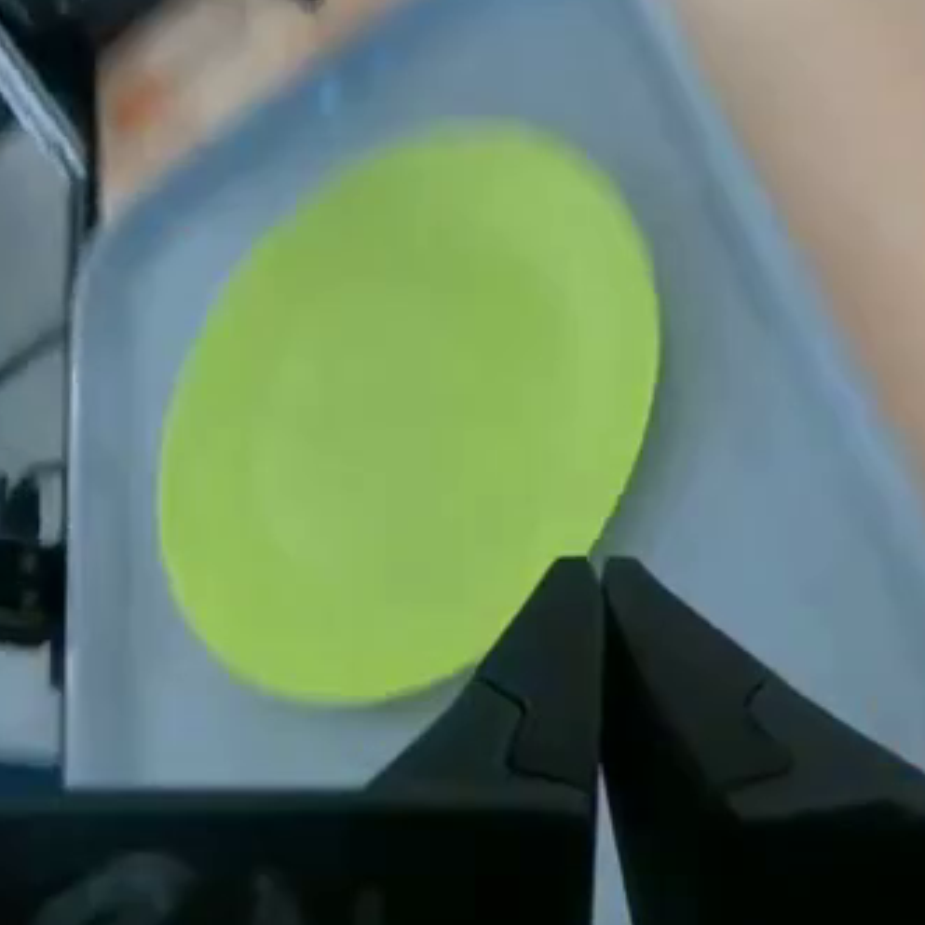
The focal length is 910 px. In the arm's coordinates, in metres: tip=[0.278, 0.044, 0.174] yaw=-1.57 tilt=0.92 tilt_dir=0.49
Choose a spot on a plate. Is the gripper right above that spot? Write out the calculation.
Plate: pixel (409, 395)
Where the gripper would land: (889, 733)
Error right in the image ≈ -0.163 m
Error up in the image ≈ 0.139 m
Image right, in the arm's axes = (cos(yaw), sin(yaw)) = (cos(-1.57), sin(-1.57)) = (0.001, -1.000)
Image up, in the arm's axes = (-sin(yaw), cos(yaw)) = (1.000, 0.001)
Move = error right * image right + error up * image up = -0.163 * (0.001, -1.000) + 0.139 * (1.000, 0.001) = (0.139, 0.163) m
Goal = tip + move = (0.278, 0.044) + (0.139, 0.163) = (0.417, 0.207) m
Length of the move = sqrt(0.139^2 + 0.163^2) = 0.214 m
Lined up (within 0.02 m)? 0.214 >= 0.02, so no
